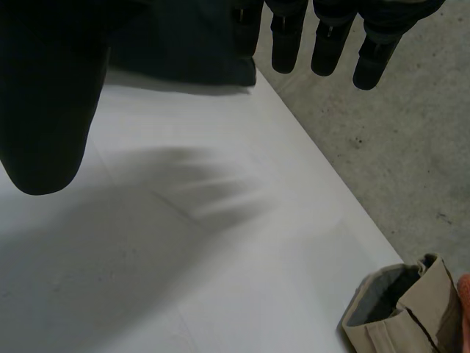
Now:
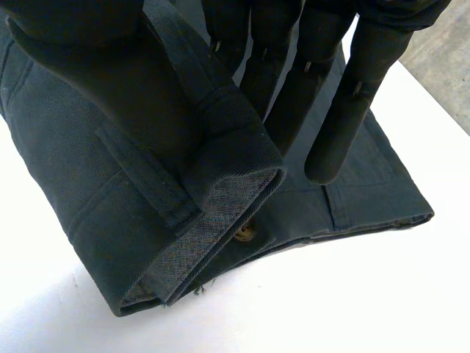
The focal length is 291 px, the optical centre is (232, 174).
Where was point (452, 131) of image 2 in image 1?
[314, 153]
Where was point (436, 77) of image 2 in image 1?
[302, 107]
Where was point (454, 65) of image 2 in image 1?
[315, 98]
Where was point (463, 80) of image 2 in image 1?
[322, 111]
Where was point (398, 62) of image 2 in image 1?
[273, 89]
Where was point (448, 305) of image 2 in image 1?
[298, 312]
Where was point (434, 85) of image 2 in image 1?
[301, 114]
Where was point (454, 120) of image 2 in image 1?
[316, 146]
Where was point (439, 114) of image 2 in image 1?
[304, 138]
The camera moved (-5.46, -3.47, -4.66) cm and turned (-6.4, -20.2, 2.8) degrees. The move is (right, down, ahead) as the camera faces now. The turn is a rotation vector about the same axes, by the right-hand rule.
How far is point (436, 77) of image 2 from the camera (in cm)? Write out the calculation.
In image 1: (302, 107)
Lens distortion: small
With the camera's turn undone = (302, 107) rotated by (6.4, 20.2, -2.8) degrees = (426, 50)
Parallax in y = 50 - 77 = -27 px
Pixels from centre = 50 - 174 = -124 px
Depth = (focal length · move down - pixels from centre · move ahead) / parallax = (291 · (-3.47) - (-124) · (-4.66)) / (-27) = (-1009.77 - 577.84) / (-27) = -1587.61 / (-27) = 58.8 cm
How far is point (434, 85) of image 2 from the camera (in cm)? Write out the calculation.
In image 1: (301, 114)
Lens distortion: small
With the camera's turn undone = (301, 114) rotated by (6.4, 20.2, -2.8) degrees = (425, 59)
Parallax in y = 59 - 85 = -26 px
Pixels from centre = 59 - 174 = -115 px
Depth = (focal length · move down - pixels from centre · move ahead) / parallax = (291 · (-3.47) - (-115) · (-4.66)) / (-26) = (-1009.77 - 535.9) / (-26) = -1545.67 / (-26) = 59.4 cm
